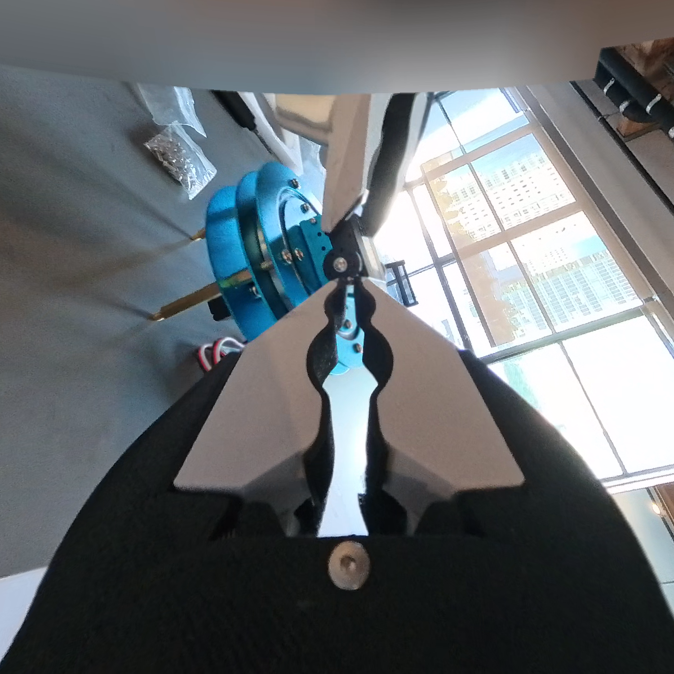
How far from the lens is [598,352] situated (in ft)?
10.053

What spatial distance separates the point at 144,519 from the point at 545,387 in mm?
3713

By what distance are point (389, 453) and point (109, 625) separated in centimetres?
4.6

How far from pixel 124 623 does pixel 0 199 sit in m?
0.156

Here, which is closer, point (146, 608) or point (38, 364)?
point (146, 608)

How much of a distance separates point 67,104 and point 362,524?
1.089 feet

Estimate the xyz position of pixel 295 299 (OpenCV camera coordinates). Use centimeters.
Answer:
(-1.7, -1.7, 15.7)

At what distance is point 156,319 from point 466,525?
16.8 cm

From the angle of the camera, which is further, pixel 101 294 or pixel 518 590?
pixel 101 294

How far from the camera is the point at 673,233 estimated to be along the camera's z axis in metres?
2.789

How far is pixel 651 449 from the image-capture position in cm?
274.3

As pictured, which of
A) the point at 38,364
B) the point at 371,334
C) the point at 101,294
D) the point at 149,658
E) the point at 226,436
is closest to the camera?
the point at 149,658

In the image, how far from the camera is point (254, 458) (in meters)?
0.071

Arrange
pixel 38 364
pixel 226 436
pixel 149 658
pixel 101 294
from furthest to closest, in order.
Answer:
1. pixel 101 294
2. pixel 38 364
3. pixel 226 436
4. pixel 149 658

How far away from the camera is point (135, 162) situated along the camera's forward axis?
0.206 meters

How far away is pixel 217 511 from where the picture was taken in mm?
64

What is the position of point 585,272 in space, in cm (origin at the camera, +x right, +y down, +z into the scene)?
(235.4, -61.6, 325.9)

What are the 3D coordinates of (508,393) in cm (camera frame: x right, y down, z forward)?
(3.9, 1.3, 8.2)

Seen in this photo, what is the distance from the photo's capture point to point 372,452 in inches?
3.06

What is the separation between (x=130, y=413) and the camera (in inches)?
6.15

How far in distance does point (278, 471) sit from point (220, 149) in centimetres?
31.2

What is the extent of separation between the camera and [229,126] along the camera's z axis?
1.105 feet

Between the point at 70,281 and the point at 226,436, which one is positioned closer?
the point at 226,436
